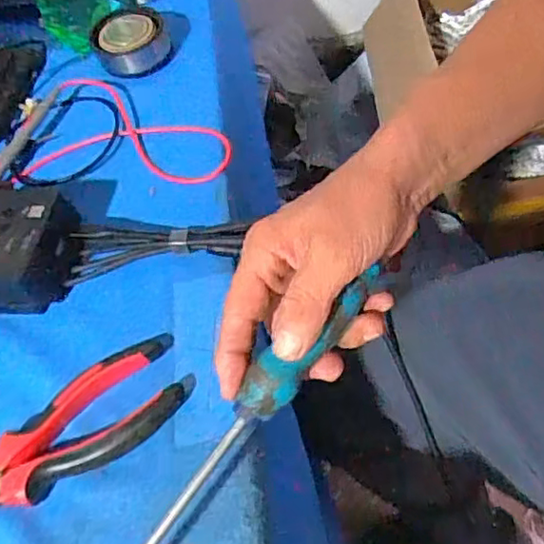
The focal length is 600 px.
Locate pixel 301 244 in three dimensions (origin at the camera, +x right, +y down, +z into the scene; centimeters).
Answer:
(1.6, -1.5, 31.6)

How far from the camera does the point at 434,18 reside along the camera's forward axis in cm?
93.1

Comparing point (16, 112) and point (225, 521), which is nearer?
point (225, 521)

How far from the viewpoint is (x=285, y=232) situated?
1.039 ft

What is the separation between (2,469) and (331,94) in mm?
798

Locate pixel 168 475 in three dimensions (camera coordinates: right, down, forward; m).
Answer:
(-0.057, 0.116, 0.386)

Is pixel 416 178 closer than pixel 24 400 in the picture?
Yes

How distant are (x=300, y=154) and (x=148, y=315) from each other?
627 mm

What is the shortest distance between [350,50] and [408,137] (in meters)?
0.793

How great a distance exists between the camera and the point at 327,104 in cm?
101.3

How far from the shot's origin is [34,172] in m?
0.526

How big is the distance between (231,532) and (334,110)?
0.796 metres

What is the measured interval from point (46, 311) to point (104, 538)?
0.156 metres

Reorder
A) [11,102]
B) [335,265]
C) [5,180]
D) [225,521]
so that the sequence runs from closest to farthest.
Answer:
[335,265] < [225,521] < [5,180] < [11,102]

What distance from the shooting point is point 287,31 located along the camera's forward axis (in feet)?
3.239

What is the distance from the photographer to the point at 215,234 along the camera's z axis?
17.43 inches

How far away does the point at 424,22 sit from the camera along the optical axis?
3.066 ft

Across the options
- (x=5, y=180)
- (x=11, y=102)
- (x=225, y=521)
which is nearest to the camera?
(x=225, y=521)

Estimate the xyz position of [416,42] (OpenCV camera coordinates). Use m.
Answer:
(0.253, -0.406, 0.999)

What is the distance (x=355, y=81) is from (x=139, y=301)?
730 mm

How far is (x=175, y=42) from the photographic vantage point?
599 mm

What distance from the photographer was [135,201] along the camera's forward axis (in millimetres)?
495
